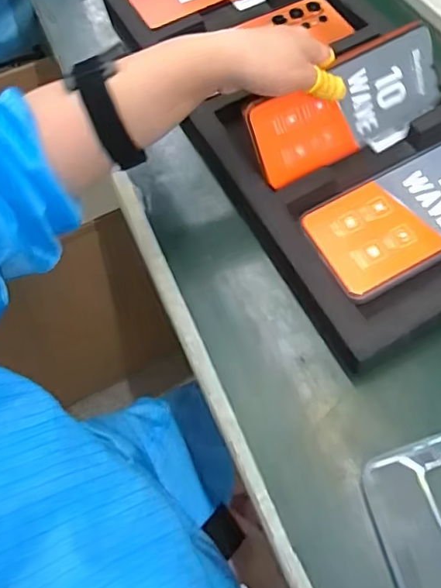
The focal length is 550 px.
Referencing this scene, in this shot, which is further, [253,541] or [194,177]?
[253,541]

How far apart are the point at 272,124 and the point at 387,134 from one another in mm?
115

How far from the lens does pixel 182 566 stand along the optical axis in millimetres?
281

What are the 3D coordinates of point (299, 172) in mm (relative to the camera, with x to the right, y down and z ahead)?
(62, -97, 421)

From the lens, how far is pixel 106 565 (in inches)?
10.11

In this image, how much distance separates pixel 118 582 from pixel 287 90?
0.935 feet

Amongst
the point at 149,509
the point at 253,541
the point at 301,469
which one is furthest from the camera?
the point at 253,541

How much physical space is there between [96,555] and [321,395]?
0.179m

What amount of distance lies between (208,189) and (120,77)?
0.478ft

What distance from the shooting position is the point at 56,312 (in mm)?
870

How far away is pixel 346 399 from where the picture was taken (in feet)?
1.264

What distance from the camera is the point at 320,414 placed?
0.385 meters

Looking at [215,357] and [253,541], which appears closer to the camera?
[215,357]

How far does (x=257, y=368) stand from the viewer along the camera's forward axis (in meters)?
0.402

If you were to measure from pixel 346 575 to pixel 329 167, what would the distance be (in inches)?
10.27

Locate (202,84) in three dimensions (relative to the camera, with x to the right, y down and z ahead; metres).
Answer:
(-0.012, -0.139, 0.344)

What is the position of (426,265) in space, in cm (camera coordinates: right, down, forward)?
(14.5, -2.3, 39.4)

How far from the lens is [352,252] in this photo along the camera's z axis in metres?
0.401

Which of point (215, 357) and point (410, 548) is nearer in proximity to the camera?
point (410, 548)

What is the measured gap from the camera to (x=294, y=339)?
0.404 metres

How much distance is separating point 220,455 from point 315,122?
1.141ft

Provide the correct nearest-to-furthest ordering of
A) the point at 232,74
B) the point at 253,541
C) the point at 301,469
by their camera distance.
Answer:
the point at 232,74, the point at 301,469, the point at 253,541

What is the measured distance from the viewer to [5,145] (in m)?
0.318
